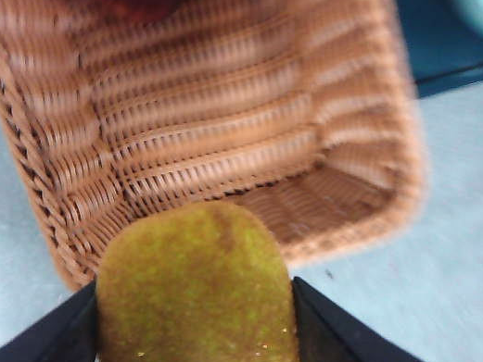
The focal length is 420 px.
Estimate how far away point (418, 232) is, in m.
0.28
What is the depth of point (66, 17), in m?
0.25
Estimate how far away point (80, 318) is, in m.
0.10
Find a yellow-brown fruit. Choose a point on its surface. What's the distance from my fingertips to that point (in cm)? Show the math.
Where the fingertips would meet: pixel (201, 291), depth ≈ 12.3 cm
Yellow-brown fruit: pixel (198, 309), depth ≈ 10.1 cm
Ahead = object depth − fingertip depth = 10.1 − 12.3 = -2.2 cm
Right of the fingertips ≈ -0.1 cm
Down from the fingertips ≈ -0.1 cm
Total distance = √(ahead² + right² + down²) = √((-2.2)² + (-0.1)² + (-0.1)²) = 2.2 cm
